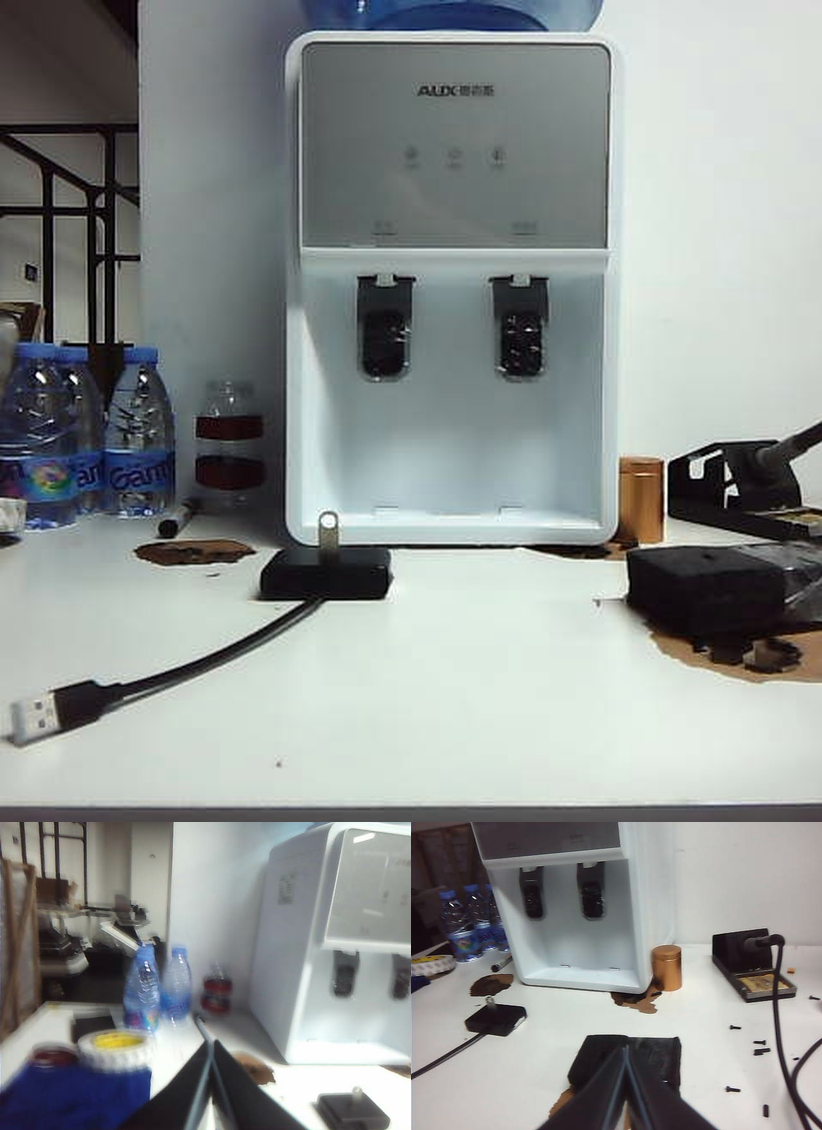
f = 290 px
**Question:** Is the separation between the spot at (x=510, y=1079) and the camera under 20 inches? (yes/no)
**Answer:** Yes.

**Question:** At what distance from the camera does the rectangular black foam sponge at (x=660, y=1054) appear? Use inches.
**Answer:** 11

**Question:** Tell me the distance from the viewpoint to the spot at (x=451, y=1077). Use inches.
**Answer:** 14

**Question:** What's the distance between the spot at (x=510, y=1079) and the rectangular black foam sponge at (x=660, y=1054)? Use inches.
**Answer:** 7

**Question:** What's the distance from my viewpoint to the spot at (x=743, y=1060)? Use inches.
**Answer:** 13

